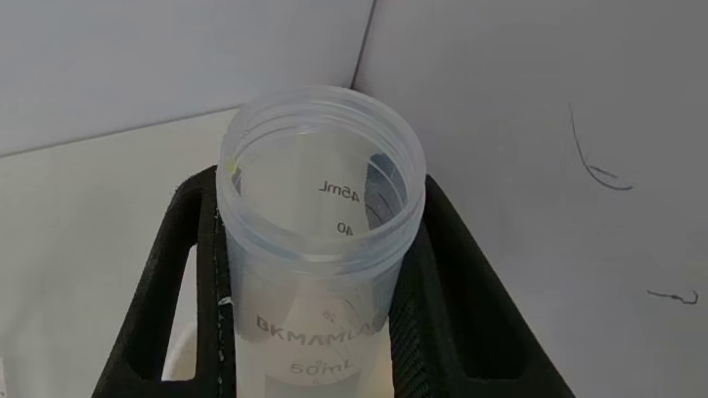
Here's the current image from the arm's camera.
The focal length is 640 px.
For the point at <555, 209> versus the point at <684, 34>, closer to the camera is the point at <684, 34>.
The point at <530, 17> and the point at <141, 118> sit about 18.0cm from each other.
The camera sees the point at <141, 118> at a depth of 29.7cm.
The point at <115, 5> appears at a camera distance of 24.0cm.
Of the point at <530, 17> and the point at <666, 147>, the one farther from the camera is the point at <530, 17>.
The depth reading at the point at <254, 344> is 14.8cm.
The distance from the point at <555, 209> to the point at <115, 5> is 17.8cm.
